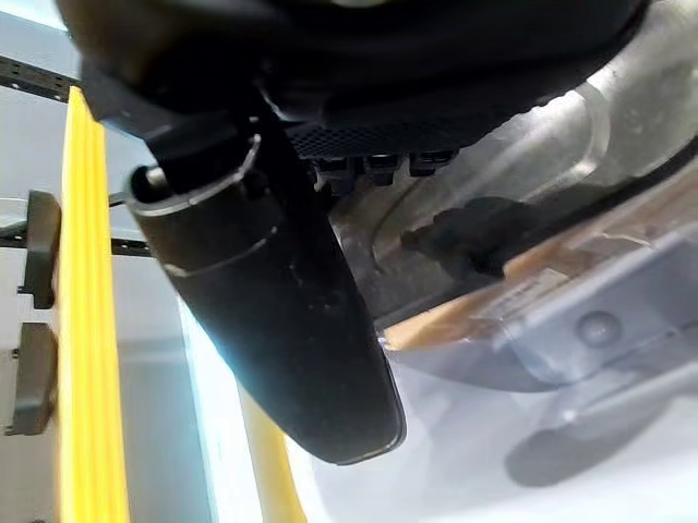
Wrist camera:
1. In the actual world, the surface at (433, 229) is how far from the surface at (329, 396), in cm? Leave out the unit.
13.2
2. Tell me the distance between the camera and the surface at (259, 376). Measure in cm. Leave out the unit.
7.3
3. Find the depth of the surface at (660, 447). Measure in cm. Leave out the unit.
14.1
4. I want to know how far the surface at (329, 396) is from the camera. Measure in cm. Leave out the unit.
7.7
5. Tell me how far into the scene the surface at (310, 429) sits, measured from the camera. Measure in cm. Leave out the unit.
8.3
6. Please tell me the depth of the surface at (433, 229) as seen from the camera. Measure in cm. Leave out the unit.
18.6
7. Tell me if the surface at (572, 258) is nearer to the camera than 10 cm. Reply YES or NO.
NO
